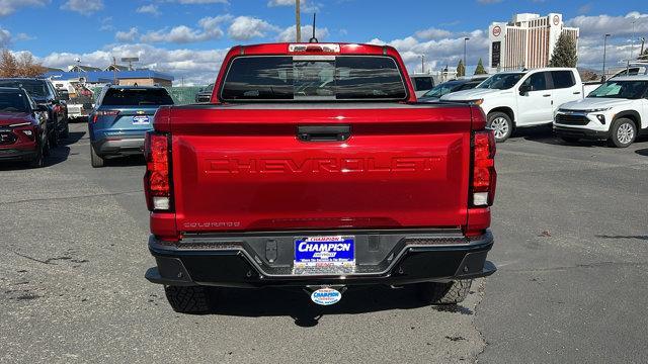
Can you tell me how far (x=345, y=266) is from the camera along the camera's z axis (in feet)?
10.7

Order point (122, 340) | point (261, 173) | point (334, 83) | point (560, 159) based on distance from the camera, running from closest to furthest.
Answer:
point (261, 173)
point (122, 340)
point (334, 83)
point (560, 159)

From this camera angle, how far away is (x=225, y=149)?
311 cm

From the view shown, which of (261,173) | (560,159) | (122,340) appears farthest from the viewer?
(560,159)

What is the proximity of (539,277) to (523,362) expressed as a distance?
164cm

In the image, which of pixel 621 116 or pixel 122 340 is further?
pixel 621 116

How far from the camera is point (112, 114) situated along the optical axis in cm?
1088

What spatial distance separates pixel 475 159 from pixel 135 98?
31.2 feet

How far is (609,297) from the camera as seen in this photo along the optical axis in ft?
14.2

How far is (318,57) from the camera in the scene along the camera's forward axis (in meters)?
4.73

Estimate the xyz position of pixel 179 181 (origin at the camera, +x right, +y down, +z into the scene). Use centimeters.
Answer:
(-80, 0, 316)

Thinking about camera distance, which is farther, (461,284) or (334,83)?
(334,83)

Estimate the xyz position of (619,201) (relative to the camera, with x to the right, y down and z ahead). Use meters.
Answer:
(4.11, 0.28, 7.96)

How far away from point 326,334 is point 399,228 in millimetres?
977

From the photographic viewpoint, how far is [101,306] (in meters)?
4.25

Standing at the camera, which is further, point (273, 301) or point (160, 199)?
point (273, 301)

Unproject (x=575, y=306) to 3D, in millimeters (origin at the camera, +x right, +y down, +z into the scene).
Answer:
(1837, 913, 4172)

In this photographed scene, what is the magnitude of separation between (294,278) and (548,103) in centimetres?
1446

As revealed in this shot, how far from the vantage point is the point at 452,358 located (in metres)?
3.42

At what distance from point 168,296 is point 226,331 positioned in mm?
480

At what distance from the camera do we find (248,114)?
3.10 metres

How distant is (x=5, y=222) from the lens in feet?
22.8

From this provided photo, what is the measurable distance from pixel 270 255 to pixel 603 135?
13.0m
